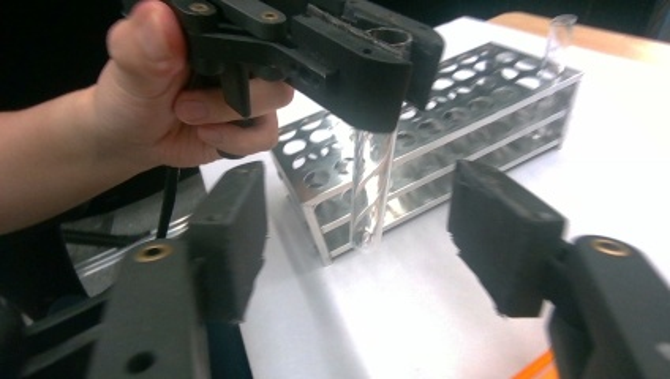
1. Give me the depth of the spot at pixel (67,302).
The depth is 37.0 cm.
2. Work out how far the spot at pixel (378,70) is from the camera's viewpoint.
Roughly 9.1 cm from the viewpoint.
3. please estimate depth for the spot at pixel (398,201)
Maybe 27.7 cm.
